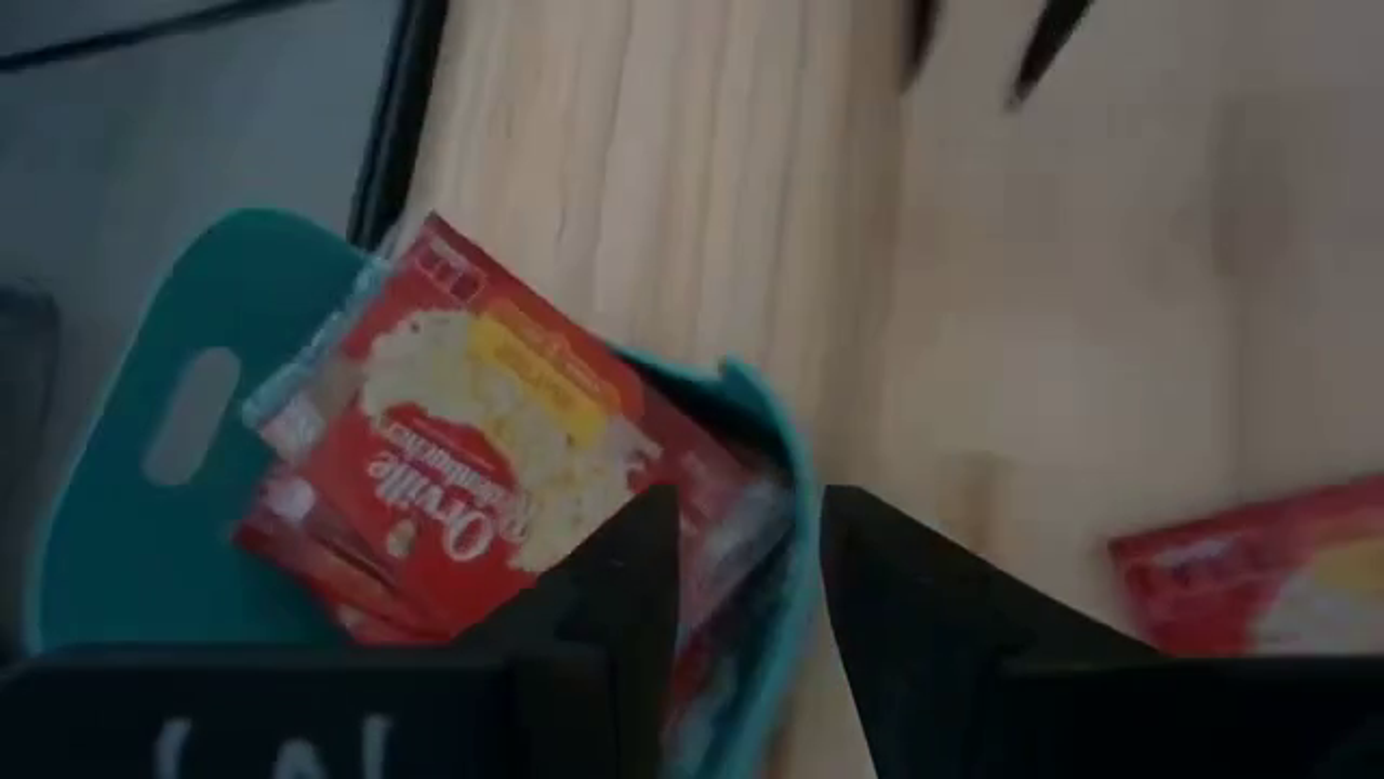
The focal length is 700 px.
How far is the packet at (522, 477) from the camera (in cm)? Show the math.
Physical size ≈ 10.4 cm
Opposite edges: (423, 610), (614, 355)
Apparent size = sqrt((614 - 423)^2 + (610 - 355)^2) = 319 px
Distance from the camera = focal length * physical size / apparent size = 700 * 10.4 / 319 = 22.8 cm
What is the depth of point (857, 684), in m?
0.09
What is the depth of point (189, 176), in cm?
187.0
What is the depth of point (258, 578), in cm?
30.3
